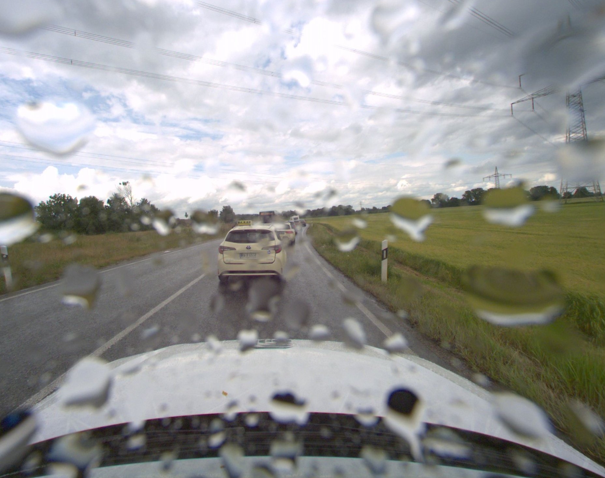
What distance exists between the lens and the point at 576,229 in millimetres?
27194

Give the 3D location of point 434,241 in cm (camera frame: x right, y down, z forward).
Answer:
(858, 9, 2262)

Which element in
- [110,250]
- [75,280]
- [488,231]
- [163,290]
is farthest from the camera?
[488,231]

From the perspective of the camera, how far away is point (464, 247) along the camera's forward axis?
18374 millimetres

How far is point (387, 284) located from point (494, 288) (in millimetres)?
4601

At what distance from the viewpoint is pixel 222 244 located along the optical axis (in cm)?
732

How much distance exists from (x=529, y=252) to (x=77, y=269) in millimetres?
18678

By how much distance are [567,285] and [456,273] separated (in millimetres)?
3259

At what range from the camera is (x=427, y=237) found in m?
26.6

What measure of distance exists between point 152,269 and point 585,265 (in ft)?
47.5

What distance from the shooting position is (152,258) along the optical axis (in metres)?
13.3

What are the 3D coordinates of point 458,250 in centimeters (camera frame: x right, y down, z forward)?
(755, 50, 1702)

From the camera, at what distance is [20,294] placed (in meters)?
6.35

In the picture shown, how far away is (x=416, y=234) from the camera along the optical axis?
28924mm

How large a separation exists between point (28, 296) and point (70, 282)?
4.80 feet

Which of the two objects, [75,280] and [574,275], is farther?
[574,275]

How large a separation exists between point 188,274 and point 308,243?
12.9m

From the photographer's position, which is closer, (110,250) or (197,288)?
(197,288)

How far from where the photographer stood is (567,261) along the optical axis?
1291 centimetres

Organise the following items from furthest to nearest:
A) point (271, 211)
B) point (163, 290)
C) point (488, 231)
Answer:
1. point (271, 211)
2. point (488, 231)
3. point (163, 290)

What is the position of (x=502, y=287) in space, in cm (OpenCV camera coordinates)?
(530, 125, 949)

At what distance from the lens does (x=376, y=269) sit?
8635 mm
